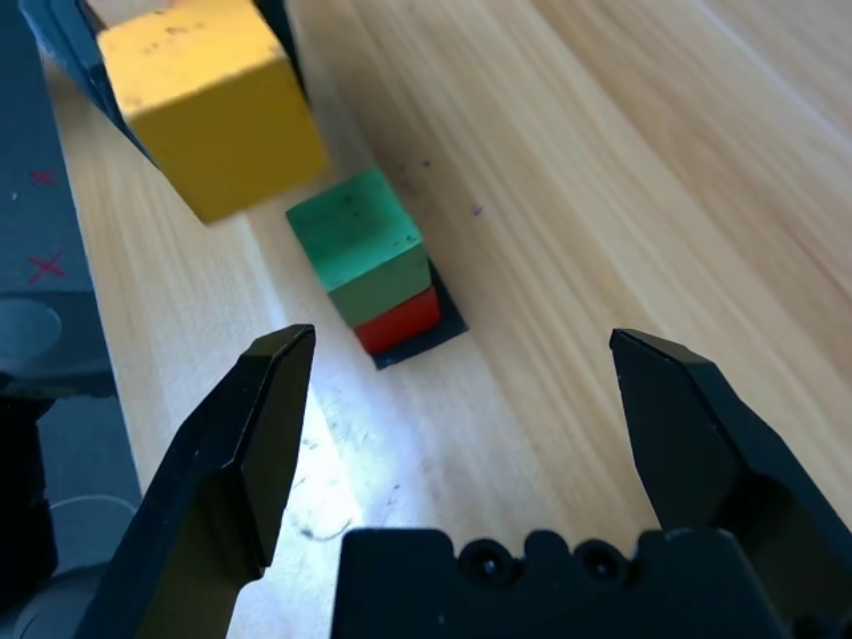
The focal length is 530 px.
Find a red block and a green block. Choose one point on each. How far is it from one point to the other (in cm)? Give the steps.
Red block: at (416, 316), depth ~ 24.2 cm
Green block: at (356, 232), depth ~ 19.9 cm
Offset across the image ~ 3.9 cm
Depth offset = 24.2 - 19.9 = 4.3 cm
Distance = sqrt(offset across the image**2 + depth offset**2) = sqrt(3.9**2 + 4.3**2) = 5.8 cm
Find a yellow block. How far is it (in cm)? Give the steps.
Position in the image: (208, 93)
Edges: (137, 135), (290, 69)
Apparent size = sqrt((290 - 137)**2 + (135 - 69)**2) = 167 px
Actual size ~ 4.2 cm
Distance = focal length * actual size / apparent size = 530 * 4.2 / 167 = 13.3 cm
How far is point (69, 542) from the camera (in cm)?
95.7
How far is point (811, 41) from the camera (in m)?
0.308
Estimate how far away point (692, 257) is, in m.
0.259
